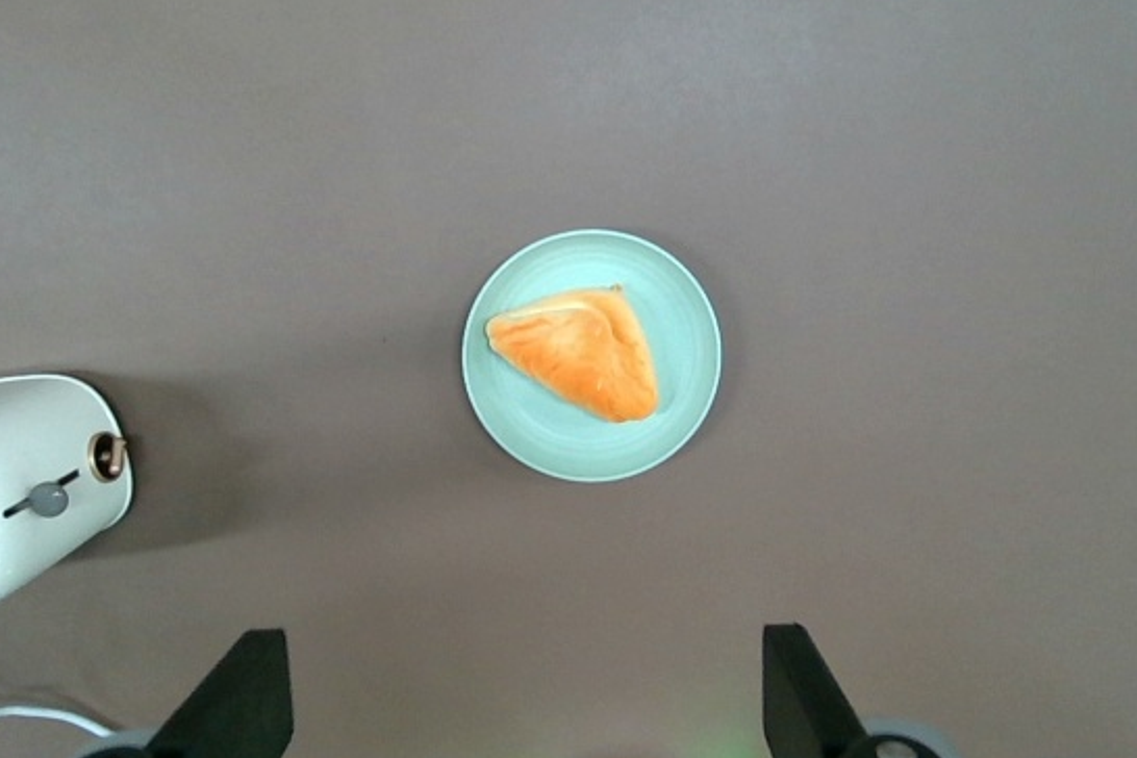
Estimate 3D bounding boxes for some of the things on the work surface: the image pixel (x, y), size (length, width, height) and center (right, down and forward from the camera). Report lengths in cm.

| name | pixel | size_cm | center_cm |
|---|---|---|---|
| light green plate | [542, 432] | [19.6, 19.5, 1.8] | [1.9, -1.7, 63.3] |

